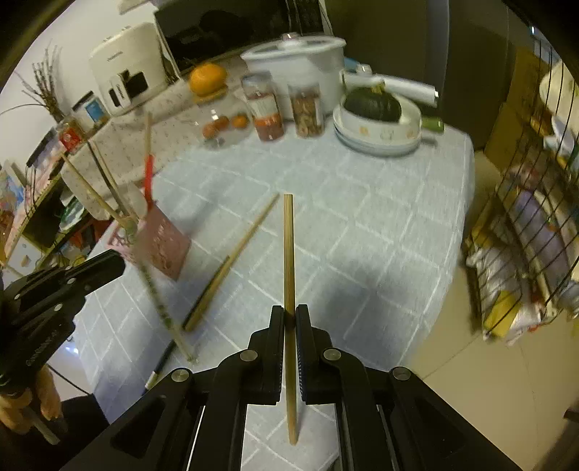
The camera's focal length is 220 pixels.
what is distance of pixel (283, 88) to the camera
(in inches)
13.9
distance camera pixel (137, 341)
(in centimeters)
26.1
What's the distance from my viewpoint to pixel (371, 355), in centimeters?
21.2
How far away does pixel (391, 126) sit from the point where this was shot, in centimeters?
28.2
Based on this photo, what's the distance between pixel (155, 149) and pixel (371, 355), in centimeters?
79.9
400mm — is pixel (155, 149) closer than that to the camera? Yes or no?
No
